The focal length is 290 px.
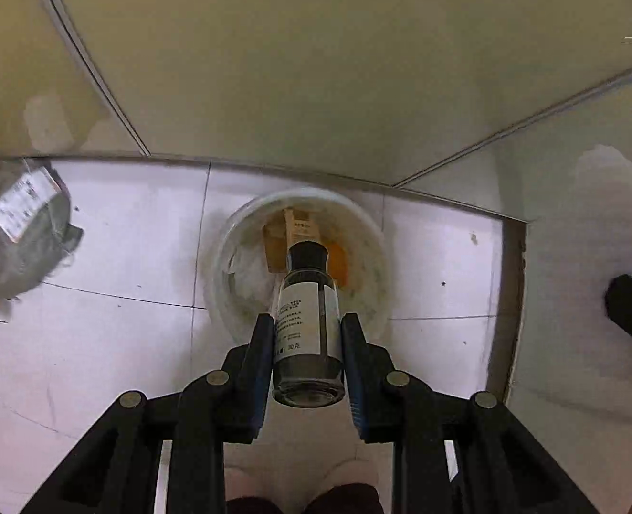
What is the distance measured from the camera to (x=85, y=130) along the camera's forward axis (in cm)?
22.5

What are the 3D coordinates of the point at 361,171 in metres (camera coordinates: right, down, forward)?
(0.057, -0.107, 0.357)

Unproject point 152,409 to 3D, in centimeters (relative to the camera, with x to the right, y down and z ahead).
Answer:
(-4.6, 4.3, 6.5)

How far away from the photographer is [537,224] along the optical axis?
0.459m

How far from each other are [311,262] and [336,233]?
19.8 centimetres

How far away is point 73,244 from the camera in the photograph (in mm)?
329

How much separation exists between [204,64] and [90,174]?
329mm

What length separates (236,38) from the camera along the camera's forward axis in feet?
0.431

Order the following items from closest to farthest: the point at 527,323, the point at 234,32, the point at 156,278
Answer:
the point at 234,32 < the point at 156,278 < the point at 527,323

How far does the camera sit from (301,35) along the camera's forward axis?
130mm

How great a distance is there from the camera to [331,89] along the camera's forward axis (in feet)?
0.611

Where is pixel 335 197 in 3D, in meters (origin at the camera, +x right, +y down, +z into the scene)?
(0.018, -0.053, 0.260)

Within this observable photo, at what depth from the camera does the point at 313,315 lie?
105 millimetres

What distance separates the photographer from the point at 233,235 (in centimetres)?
26.8

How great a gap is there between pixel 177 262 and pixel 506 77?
0.419m

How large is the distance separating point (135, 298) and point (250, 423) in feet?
1.253

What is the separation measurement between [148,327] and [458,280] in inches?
20.76

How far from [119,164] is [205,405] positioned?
43.0 centimetres

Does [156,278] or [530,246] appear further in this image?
[530,246]

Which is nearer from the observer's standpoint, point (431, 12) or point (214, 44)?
point (431, 12)

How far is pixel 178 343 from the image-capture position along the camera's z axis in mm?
374

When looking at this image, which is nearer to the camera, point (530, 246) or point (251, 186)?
point (251, 186)

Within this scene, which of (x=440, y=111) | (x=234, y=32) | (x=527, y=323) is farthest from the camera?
(x=527, y=323)
